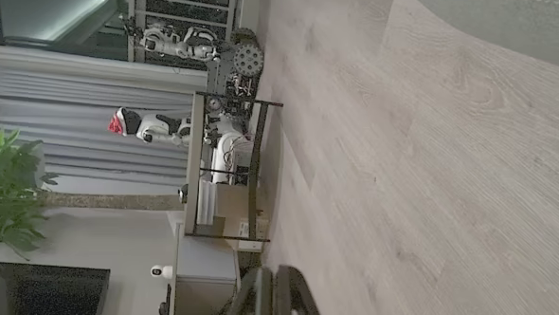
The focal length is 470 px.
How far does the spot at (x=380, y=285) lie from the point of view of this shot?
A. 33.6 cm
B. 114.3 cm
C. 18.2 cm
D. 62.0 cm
B
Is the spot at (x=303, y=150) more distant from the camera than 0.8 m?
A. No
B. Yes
B
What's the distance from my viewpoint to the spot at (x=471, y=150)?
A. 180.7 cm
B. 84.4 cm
B
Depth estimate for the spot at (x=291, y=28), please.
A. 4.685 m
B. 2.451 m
B
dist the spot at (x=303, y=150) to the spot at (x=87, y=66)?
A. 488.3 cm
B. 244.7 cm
B
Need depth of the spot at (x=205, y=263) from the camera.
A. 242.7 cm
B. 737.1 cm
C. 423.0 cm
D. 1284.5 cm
A
